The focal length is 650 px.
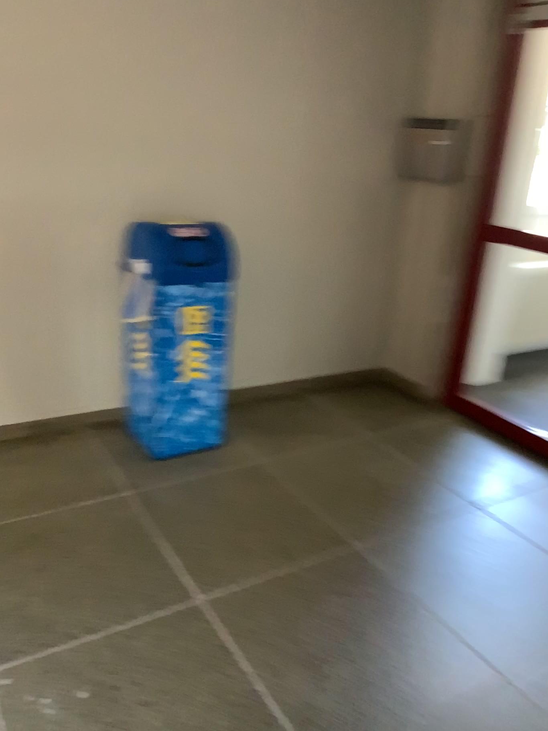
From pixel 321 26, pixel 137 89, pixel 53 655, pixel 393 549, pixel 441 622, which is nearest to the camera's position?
pixel 53 655

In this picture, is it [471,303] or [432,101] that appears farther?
[471,303]

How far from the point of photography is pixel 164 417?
2981mm

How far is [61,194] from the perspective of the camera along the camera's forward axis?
2864mm

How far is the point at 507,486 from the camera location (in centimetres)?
307

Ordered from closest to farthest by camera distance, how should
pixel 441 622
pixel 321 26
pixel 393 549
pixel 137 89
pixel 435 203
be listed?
1. pixel 441 622
2. pixel 393 549
3. pixel 137 89
4. pixel 321 26
5. pixel 435 203

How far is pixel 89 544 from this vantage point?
2425mm

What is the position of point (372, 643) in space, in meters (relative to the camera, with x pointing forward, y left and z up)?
(2.06, -0.31, -0.88)

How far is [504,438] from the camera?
355cm

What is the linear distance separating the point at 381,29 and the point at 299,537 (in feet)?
9.01

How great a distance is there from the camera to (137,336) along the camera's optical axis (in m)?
2.90

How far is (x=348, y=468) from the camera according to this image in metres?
3.12

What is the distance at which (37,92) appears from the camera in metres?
2.68

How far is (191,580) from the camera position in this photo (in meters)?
2.26

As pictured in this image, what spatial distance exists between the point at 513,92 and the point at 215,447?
242 centimetres

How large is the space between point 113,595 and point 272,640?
0.56m

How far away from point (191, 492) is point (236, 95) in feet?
6.26

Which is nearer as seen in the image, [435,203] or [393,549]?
[393,549]

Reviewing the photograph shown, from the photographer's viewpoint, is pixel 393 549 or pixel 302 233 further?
pixel 302 233

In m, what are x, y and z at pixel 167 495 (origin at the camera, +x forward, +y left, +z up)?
(2.78, 0.46, -0.56)

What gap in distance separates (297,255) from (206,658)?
2.22m

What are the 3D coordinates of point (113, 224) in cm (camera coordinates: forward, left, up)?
(299, 75, 66)

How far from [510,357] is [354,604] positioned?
2.06m
